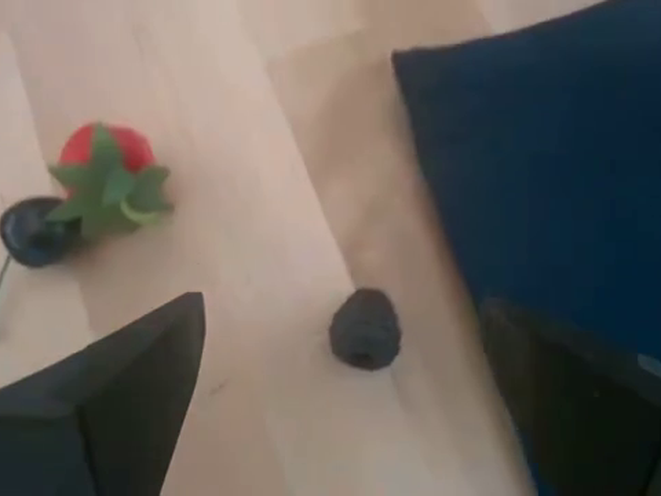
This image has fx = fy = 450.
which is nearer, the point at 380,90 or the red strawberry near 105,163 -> The red strawberry near 105,163.
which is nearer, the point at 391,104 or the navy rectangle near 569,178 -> The navy rectangle near 569,178.
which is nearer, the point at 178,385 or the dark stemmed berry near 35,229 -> The point at 178,385.
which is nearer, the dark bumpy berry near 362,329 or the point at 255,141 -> The dark bumpy berry near 362,329.
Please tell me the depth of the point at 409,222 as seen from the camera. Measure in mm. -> Approximately 166mm.
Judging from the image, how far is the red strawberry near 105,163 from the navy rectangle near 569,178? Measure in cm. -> Approximately 15.1cm.
